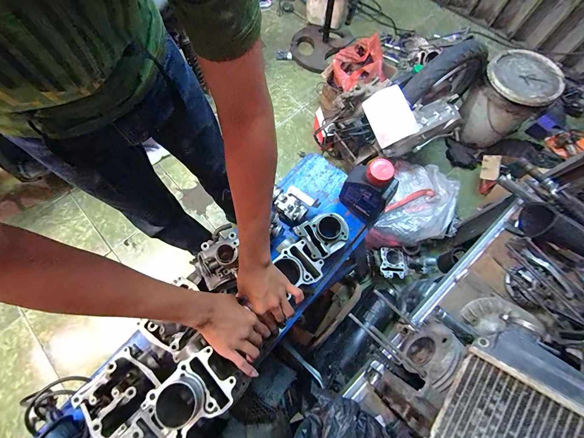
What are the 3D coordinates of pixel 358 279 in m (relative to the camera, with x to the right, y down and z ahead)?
(0.270, 0.243, 1.054)

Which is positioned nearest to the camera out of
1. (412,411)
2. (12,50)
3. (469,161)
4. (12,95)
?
(12,50)

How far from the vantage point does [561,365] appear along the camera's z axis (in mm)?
321

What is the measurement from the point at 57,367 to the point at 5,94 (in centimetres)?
118.1

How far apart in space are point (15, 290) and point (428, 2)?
2417 mm

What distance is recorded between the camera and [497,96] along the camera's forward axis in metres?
1.067

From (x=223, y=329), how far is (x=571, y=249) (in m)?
0.796

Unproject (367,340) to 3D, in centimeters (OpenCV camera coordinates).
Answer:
(26.8, 42.9, 92.3)

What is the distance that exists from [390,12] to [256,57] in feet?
6.348

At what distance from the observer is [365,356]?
35.26 inches

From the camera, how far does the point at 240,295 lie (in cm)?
51.4

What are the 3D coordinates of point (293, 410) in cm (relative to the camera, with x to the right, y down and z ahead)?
(0.6, 62.6, 85.2)

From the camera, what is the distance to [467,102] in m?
1.220

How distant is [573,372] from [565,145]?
1424mm

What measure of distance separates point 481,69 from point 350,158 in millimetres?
645

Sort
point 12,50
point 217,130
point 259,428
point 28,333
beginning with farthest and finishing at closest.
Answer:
point 28,333 → point 259,428 → point 217,130 → point 12,50

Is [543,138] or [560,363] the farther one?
[543,138]

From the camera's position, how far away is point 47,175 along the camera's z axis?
1149mm

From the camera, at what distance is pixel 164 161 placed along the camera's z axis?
4.131ft

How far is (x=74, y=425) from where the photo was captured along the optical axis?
1.703 feet

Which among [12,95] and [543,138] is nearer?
[12,95]

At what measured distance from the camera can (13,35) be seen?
7.73 inches

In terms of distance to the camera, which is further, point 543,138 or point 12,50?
point 543,138
